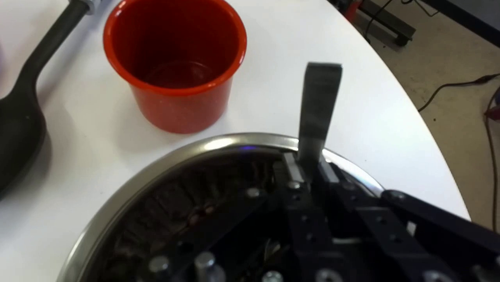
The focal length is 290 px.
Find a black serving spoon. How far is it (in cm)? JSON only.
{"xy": [23, 127], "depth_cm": 21.5}
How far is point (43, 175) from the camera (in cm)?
22.5
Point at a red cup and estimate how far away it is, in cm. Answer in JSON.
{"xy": [176, 39], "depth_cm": 24.2}
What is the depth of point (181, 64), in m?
0.272
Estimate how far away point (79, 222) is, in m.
0.215
